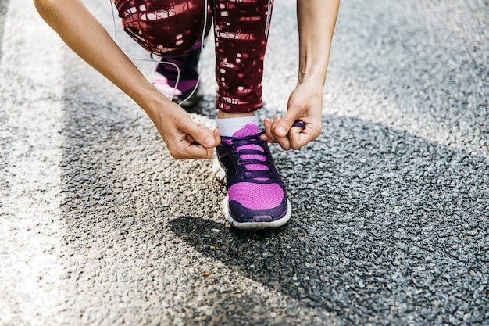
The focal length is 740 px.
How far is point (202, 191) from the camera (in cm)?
130.1
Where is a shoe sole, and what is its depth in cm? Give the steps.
Pixel: (256, 223)
Edge pixels: (226, 217), (288, 220)
Apparent size = √((288 − 226)² + (220 − 217)²) = 62 px
Real size ≈ 10.0 cm
Depth = focal length × real size ÷ apparent size = 740 × 10.0 ÷ 62 = 119.4 cm
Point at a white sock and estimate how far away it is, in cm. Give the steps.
Pixel: (234, 124)
Edge pixels: (219, 128), (257, 118)
Apparent size = √((257 − 219)² + (128 − 118)²) = 39 px
Real size ≈ 6.8 cm
Depth = focal length × real size ÷ apparent size = 740 × 6.8 ÷ 39 = 129.0 cm
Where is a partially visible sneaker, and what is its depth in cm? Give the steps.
Pixel: (251, 182)
Edge pixels: (238, 130), (265, 228)
Apparent size = √((265 − 238)² + (228 − 130)²) = 102 px
Real size ≈ 16.7 cm
Depth = focal length × real size ÷ apparent size = 740 × 16.7 ÷ 102 = 121.2 cm
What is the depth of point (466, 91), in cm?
157.8
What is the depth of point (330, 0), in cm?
120.0
